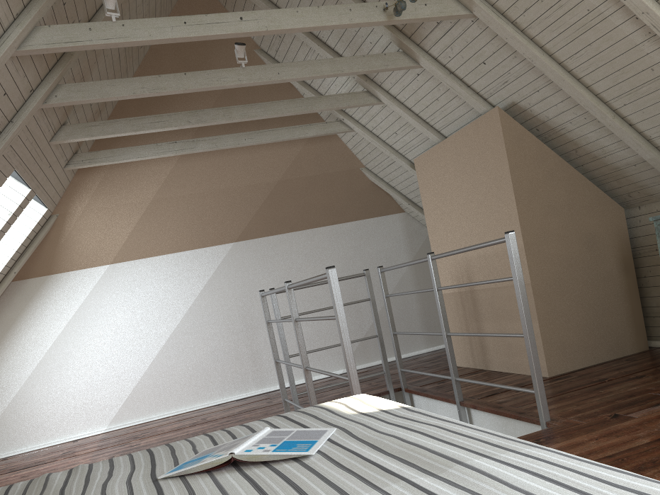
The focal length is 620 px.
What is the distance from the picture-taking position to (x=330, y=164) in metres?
5.25

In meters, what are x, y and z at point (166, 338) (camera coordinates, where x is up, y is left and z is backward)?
(-0.74, 1.34, -5.04)

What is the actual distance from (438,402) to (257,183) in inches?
93.6

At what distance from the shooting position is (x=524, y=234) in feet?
11.5

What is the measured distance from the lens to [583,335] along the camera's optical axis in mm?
3545

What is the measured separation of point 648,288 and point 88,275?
4.01 metres

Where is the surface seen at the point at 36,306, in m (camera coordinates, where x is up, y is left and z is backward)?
(-0.45, 2.26, -4.81)

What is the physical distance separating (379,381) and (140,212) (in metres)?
2.24

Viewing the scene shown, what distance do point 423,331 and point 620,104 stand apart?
2985mm

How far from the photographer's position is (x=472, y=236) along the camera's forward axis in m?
4.01

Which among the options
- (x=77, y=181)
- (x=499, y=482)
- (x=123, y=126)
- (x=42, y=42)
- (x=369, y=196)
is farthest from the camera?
(x=369, y=196)

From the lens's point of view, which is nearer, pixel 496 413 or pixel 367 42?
pixel 496 413

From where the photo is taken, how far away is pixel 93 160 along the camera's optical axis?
4273 mm

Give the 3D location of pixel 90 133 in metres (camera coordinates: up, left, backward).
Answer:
(0.65, 1.38, -3.71)

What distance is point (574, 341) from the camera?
352 centimetres

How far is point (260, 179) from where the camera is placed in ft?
16.7

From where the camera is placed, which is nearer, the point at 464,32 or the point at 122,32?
the point at 122,32

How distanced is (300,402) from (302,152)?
2.01 m

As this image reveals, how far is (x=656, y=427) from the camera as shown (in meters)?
2.21

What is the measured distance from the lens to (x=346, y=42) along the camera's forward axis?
396 centimetres

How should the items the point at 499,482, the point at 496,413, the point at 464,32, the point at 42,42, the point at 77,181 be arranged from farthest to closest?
the point at 77,181, the point at 464,32, the point at 496,413, the point at 42,42, the point at 499,482

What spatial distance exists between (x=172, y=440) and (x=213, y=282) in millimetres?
1606

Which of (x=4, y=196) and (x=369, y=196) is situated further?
(x=369, y=196)
